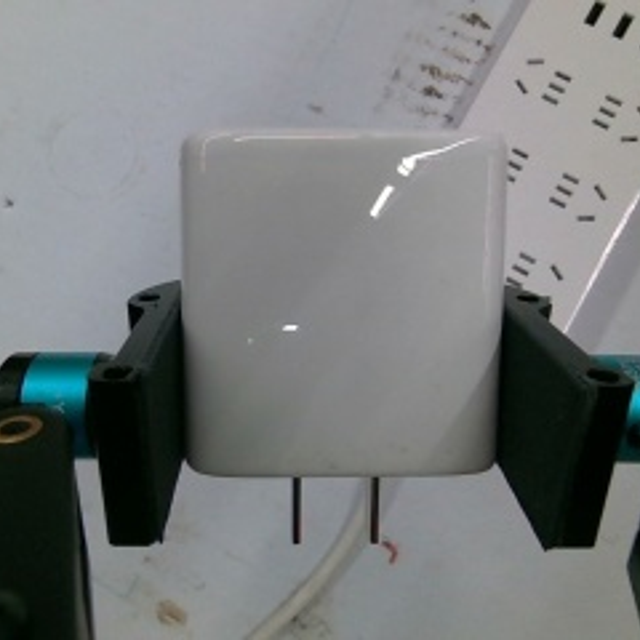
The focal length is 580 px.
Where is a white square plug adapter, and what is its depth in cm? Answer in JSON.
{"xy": [345, 220], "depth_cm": 8.9}
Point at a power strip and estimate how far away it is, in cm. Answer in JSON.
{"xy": [596, 78], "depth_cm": 26.6}
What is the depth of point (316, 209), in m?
0.089
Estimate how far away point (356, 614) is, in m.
0.278
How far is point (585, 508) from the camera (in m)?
0.076
